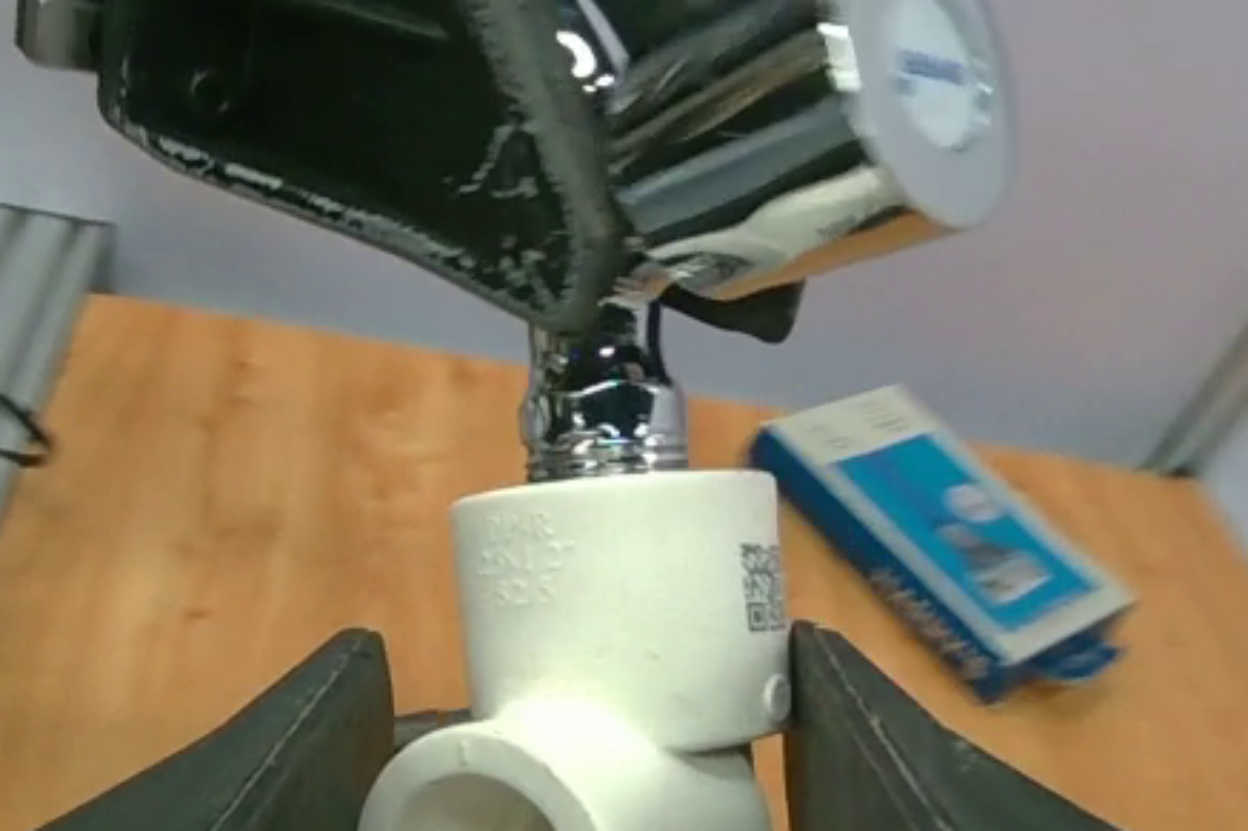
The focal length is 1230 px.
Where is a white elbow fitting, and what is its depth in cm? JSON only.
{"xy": [601, 726], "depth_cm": 12.3}
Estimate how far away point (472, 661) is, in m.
0.14
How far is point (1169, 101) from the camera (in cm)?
68.9
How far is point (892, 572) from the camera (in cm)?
62.9
